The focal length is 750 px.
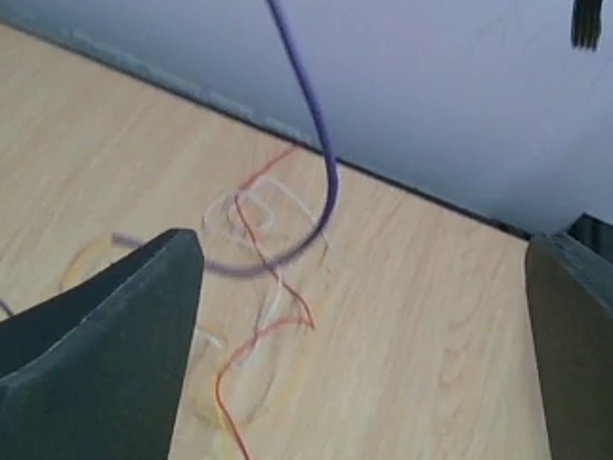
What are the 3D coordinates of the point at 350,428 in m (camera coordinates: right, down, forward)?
(0.032, 0.138, 0.536)

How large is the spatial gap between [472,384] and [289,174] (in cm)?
25.2

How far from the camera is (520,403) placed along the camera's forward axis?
591 millimetres

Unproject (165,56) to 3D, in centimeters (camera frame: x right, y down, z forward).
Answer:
(-15.1, -18.7, 80.0)

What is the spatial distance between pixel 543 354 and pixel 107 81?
65.4cm

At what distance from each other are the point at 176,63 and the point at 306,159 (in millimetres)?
195

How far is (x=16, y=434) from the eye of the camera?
0.246 feet

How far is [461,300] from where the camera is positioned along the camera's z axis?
0.652m

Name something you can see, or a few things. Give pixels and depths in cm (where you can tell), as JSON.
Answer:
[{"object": "thin purple wire", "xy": [304, 88]}, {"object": "wooden table", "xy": [33, 146], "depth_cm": 63.7}]

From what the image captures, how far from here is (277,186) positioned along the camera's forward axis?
0.685 metres

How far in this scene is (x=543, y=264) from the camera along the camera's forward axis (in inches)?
5.11

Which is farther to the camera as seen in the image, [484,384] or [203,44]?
[203,44]

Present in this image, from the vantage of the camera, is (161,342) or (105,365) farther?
(161,342)

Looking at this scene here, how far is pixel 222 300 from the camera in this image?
58.1cm

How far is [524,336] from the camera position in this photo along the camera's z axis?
0.643 meters

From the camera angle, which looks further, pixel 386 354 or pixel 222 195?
pixel 222 195

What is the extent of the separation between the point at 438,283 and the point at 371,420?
15.8 centimetres

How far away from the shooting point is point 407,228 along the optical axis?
27.36 inches
